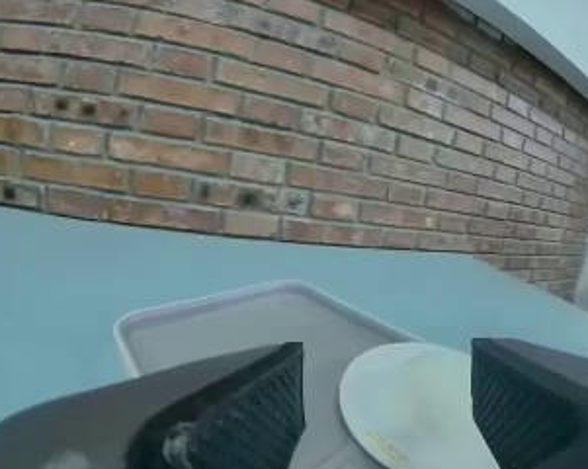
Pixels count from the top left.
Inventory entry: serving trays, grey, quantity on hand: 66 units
How far back from the lens is the point at [294, 129]?
approximately 60.1cm
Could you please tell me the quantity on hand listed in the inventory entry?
66 units
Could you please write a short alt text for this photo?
A robot gripper reaches toward a round white dish on a grey tray in front of a brick wall.
How far back from the lens is the plate located at [419, 415]?
approximately 18.4cm
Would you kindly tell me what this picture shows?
The picture shows two dark, ridged gripper fingers near a pale round dish on a grey tray, which rests on a light blue surface with a brick wall behind it.
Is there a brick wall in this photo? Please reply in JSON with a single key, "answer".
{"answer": "yes"}
